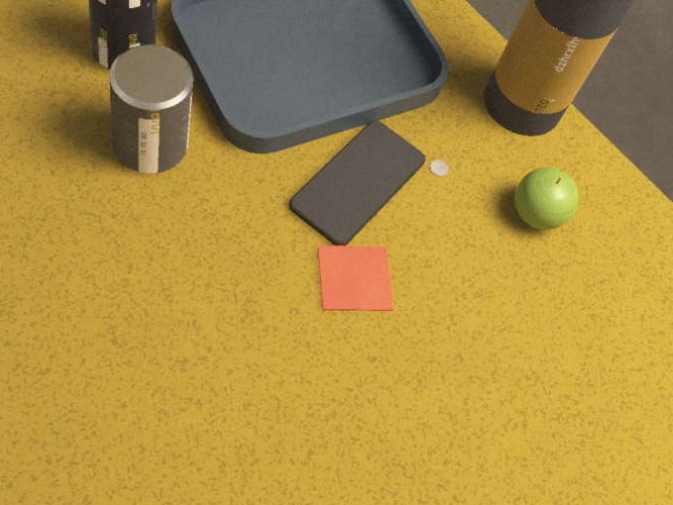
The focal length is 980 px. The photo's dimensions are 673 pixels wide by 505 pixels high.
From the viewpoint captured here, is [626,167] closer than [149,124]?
No

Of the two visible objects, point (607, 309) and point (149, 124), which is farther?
point (607, 309)

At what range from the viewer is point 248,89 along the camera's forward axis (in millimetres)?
1012

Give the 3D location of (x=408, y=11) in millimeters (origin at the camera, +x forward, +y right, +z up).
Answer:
(1078, 79, 266)

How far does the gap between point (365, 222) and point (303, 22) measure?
0.26 metres

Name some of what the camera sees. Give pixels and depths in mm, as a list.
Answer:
- tile (355,278): 926 mm
- phone (356,183): 972 mm
- can (150,108): 852 mm

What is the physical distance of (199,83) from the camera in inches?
39.36

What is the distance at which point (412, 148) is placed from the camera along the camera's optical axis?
1.01m

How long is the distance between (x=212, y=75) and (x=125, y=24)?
0.11m

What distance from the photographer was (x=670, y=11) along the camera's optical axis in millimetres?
1357

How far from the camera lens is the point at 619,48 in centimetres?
146.2

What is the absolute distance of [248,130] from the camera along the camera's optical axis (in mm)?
956

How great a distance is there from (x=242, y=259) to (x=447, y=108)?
0.29m

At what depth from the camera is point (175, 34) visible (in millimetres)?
1023

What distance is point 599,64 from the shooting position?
1.51 m

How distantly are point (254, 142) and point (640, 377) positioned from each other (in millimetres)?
432

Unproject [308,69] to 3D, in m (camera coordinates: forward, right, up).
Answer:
(1.039, -0.030, 0.195)
